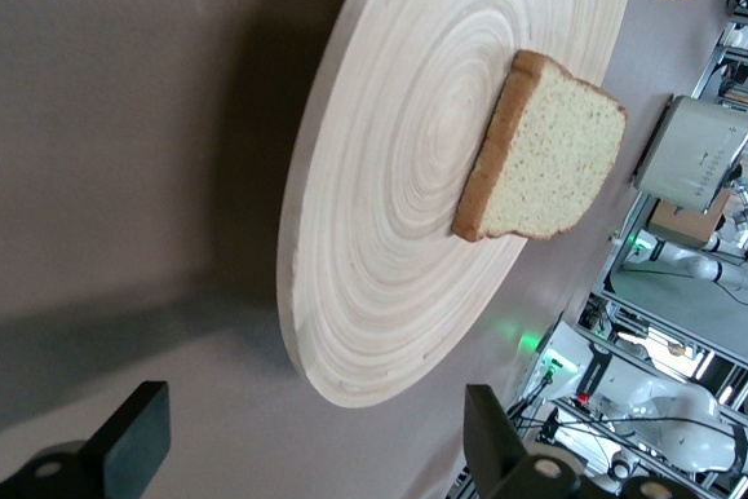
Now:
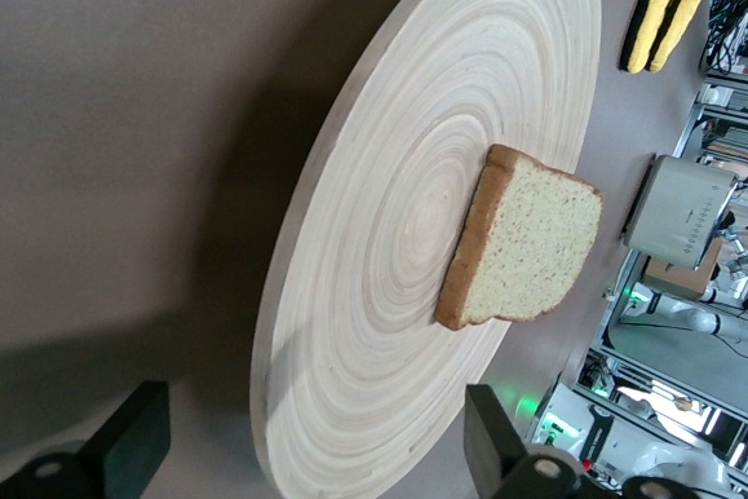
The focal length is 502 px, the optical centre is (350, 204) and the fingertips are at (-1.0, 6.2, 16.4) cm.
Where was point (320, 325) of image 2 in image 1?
[343, 217]
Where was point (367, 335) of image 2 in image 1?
[387, 237]
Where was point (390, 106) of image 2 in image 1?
out of view
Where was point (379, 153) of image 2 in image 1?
[407, 34]
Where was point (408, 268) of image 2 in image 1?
[429, 173]
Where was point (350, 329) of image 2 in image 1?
[371, 227]
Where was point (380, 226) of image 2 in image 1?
[404, 123]
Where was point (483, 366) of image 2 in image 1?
[495, 285]
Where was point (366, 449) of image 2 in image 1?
[383, 350]
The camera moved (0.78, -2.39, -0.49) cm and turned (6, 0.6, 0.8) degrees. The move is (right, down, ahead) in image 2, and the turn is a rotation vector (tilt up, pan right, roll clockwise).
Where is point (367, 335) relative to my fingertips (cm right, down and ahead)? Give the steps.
Same point in image 1: (387, 237)
Lens distortion: small
With the camera's turn undone = (387, 237) rotated by (-6, -0.6, -0.8) degrees = (383, 290)
Shift in y = 290 − 335 = -45 px
Pixels from centre = 290 − 204 = 86 px
Depth = (focal length × move down − pixels from centre × move ahead) ÷ shift = (502 × (-2.39) − 86 × (-0.49)) ÷ (-45) = (-1199.78 − (-42.14)) ÷ (-45) = -1157.64 ÷ (-45) = 25.7 cm
Right of the camera = (x − centre x) × depth ÷ focal length = (367 − 350) × 25.7 ÷ 502 = 0.9 cm
Down from the camera = (y − centre y) × depth ÷ focal length = (335 − 204) × 25.7 ÷ 502 = 6.7 cm
Offset = (right, down, depth) − fingertips = (0.9, 6.7, 25.7) − (-1.0, 6.2, 16.4) = (1.9, 0.5, 9.3) cm
Between the fingers? no
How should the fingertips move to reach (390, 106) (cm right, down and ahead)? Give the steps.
Same point in image 1: out of view, so can't triangulate
Estimated depth ≈ 18.0 cm
Right of the camera = (x − centre x) × depth ÷ focal length = (390 − 350) × 18.0 ÷ 502 = 1.4 cm
Down from the camera = (y − centre y) × depth ÷ focal length = (106 − 204) × 18.0 ÷ 502 = -3.5 cm
Offset = (right, down, depth) − fingertips = (1.4, -3.5, 18.0) − (-1.0, 6.2, 16.4) = (2.4, -9.7, 1.6) cm
Between the fingers? no
